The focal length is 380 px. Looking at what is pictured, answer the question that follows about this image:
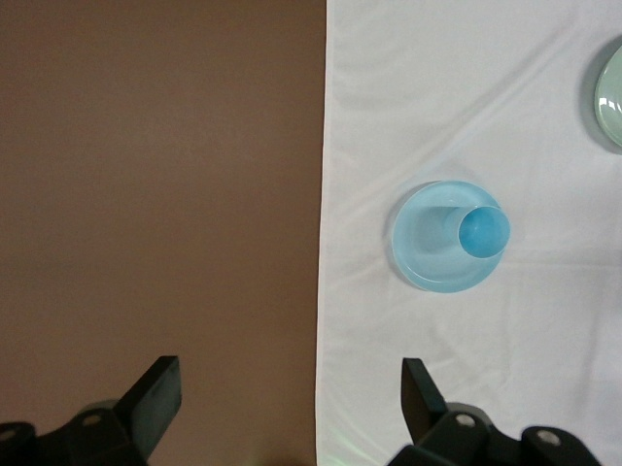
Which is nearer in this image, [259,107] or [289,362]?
[259,107]

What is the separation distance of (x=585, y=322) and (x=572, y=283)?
0.08m

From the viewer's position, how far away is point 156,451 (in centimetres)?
69.5

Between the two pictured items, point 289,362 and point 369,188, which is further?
point 289,362

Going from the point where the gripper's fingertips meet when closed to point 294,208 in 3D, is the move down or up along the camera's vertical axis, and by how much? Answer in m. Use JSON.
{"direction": "up", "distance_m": 0.109}

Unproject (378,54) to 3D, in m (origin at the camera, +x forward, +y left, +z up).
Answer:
(0.567, -0.098, 0.276)

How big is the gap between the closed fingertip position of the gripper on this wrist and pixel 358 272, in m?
0.47

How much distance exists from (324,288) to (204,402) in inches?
11.96

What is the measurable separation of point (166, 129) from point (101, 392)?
482 millimetres

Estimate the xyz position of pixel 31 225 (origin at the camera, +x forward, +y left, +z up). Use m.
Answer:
(0.615, 0.466, 0.019)

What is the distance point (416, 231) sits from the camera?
2.000 ft

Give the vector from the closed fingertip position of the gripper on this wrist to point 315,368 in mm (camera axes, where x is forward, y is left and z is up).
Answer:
(498, -13, -169)

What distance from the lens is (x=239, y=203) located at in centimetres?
60.8

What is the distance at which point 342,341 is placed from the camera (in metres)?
0.65

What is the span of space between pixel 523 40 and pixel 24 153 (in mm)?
794

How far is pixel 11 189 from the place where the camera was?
23.79 inches

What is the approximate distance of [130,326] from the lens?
25.51 inches

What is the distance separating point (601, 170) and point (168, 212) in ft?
2.29

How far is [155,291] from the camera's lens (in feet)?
2.09

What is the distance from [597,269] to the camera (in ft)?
2.06

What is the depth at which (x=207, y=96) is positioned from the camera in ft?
1.90

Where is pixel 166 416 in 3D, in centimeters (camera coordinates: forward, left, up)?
(13.9, 5.5, -6.7)

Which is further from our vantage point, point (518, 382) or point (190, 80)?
point (518, 382)

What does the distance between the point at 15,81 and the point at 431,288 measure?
731 millimetres

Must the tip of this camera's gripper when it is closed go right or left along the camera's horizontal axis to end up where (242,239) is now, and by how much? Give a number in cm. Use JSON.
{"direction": "left", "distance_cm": 10.7}
